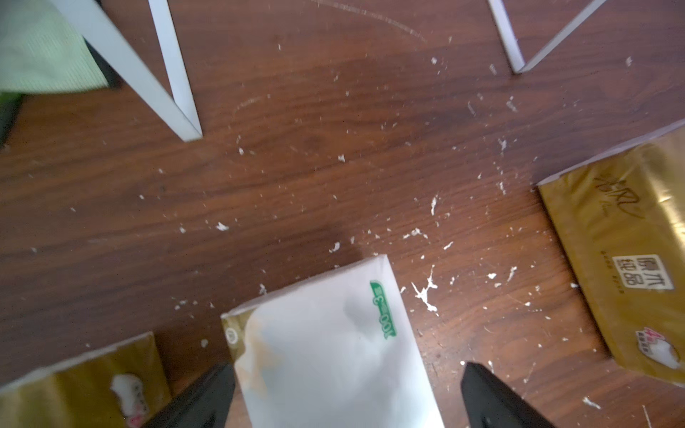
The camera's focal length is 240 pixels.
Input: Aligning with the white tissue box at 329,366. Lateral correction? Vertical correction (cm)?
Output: left by 0.6, down by 0.8
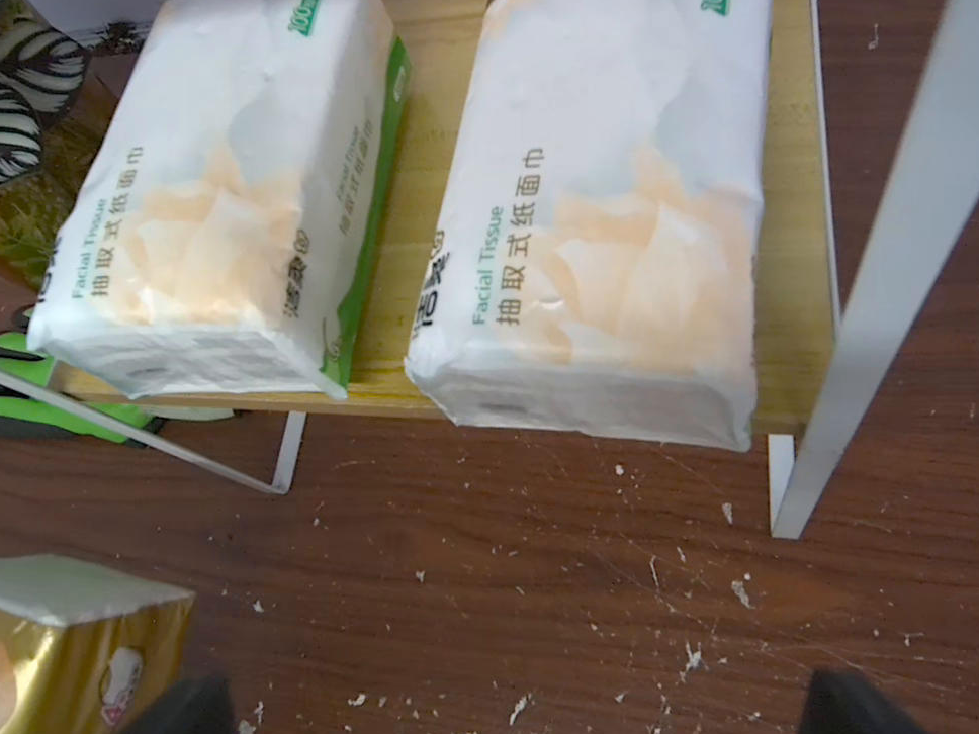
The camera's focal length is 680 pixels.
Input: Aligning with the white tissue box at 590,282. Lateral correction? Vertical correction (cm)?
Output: right by 2.0, up by 2.1
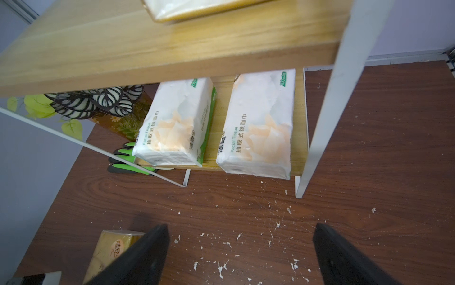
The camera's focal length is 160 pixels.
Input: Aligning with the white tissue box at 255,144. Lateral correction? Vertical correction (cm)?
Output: right by 1.8, up by 0.4
